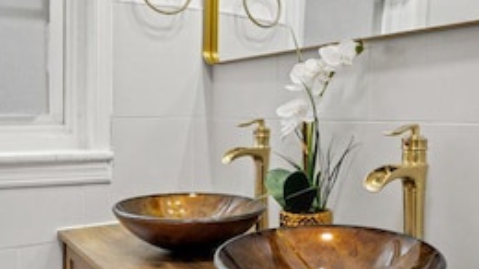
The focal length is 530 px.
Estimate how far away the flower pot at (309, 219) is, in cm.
107.3
